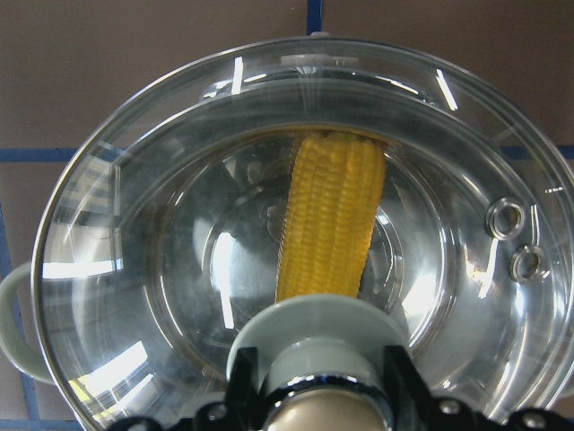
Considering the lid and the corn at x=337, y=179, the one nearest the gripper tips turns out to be the corn.
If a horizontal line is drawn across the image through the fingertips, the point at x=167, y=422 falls below it.
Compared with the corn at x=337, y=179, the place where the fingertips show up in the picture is lower.
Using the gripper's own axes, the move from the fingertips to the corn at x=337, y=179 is 1.2 cm right, 7.2 cm up and 5.7 cm forward.
